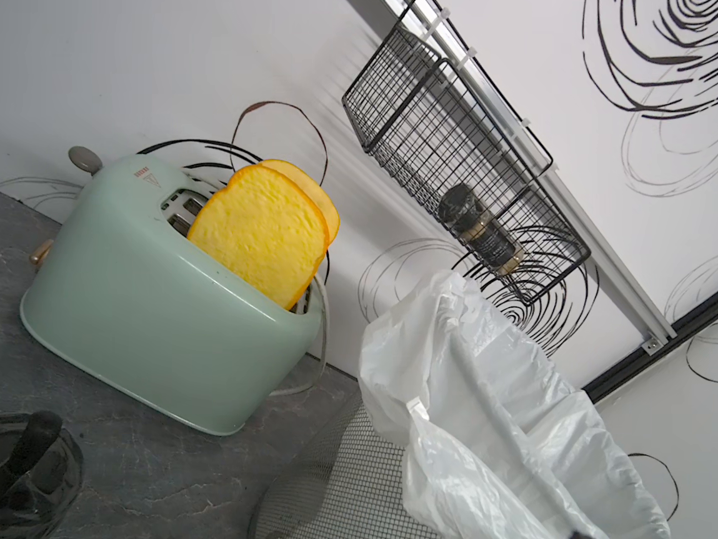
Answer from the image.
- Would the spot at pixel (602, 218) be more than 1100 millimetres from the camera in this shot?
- No
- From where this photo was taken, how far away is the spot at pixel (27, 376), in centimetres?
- Roughly 34.9 centimetres
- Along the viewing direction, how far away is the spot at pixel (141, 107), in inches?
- Roughly 19.3 inches
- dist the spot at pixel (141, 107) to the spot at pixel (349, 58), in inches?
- Roughly 9.4 inches
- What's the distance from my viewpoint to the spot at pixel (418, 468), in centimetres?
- Roughly 21.2 centimetres
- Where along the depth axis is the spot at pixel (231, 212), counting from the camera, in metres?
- Roughly 0.364 metres
